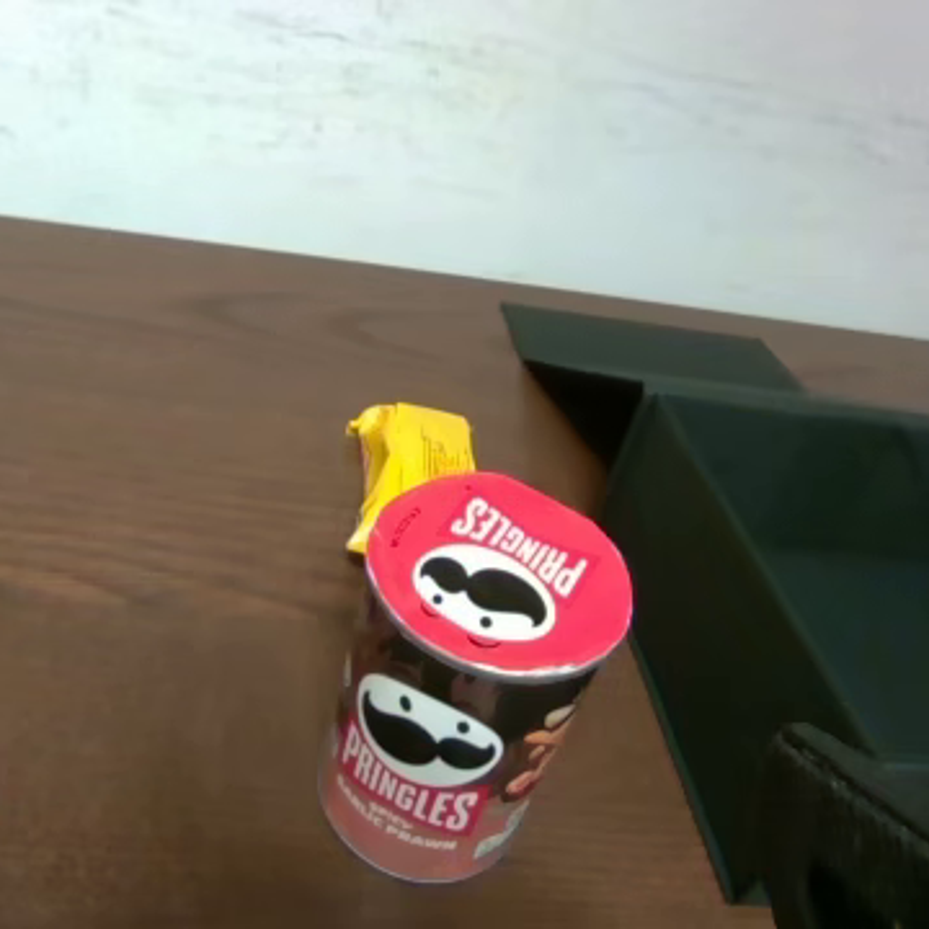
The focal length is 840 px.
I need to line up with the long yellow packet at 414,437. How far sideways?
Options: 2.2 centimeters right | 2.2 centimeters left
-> 2.2 centimeters right
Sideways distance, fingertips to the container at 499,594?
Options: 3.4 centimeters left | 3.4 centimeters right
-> 3.4 centimeters right
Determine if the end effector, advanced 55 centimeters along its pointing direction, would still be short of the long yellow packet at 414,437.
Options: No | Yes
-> No
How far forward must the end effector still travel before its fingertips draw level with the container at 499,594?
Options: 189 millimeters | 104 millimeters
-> 104 millimeters
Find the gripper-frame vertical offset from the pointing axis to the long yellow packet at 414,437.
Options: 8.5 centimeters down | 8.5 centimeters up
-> 8.5 centimeters down
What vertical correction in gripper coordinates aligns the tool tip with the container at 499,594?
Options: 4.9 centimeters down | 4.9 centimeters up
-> 4.9 centimeters down
